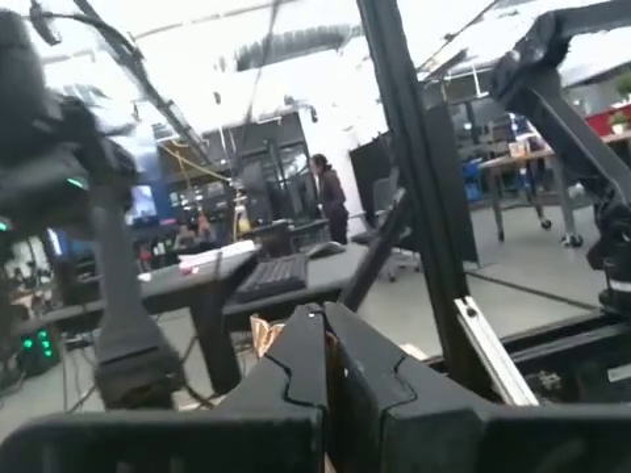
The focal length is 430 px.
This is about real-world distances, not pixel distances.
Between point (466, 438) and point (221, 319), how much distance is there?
3.097 feet

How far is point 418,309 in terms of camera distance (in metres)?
3.482

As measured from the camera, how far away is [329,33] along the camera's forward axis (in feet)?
16.089

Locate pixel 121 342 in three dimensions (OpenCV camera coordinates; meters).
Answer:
(-0.212, 0.116, 0.445)

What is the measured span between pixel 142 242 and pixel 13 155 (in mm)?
1142

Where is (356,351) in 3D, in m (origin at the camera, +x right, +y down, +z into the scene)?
(0.007, 0.021, 0.077)

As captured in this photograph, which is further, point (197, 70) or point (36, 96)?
point (197, 70)

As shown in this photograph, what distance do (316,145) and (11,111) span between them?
4825mm

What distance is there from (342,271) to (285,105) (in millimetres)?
4159

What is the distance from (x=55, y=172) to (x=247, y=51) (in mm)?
5024

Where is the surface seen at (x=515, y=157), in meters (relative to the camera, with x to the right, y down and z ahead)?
(2.270, -0.906, 5.059)

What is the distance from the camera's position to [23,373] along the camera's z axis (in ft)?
13.607

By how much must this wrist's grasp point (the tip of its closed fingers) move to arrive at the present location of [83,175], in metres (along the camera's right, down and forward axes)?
(-0.164, -0.063, 0.176)

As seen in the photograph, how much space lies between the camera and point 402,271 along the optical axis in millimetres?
4694

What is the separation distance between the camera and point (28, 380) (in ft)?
13.157

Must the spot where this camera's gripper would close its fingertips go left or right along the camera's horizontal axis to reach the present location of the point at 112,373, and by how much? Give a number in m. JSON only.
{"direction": "left", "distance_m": 0.217}

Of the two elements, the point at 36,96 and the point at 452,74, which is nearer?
the point at 36,96

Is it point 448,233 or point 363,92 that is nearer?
point 448,233

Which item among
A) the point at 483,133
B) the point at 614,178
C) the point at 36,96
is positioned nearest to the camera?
the point at 36,96

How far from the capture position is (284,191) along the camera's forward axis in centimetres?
437.2

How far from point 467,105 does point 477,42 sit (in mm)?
685

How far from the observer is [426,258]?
0.485 m

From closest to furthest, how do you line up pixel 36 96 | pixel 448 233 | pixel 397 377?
pixel 397 377
pixel 36 96
pixel 448 233

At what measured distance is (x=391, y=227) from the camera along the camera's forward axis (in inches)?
18.90

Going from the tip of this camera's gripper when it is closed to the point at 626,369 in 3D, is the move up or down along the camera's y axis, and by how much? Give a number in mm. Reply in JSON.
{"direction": "down", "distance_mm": 131}

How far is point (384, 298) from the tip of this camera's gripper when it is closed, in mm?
3941

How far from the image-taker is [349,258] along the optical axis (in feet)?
4.159
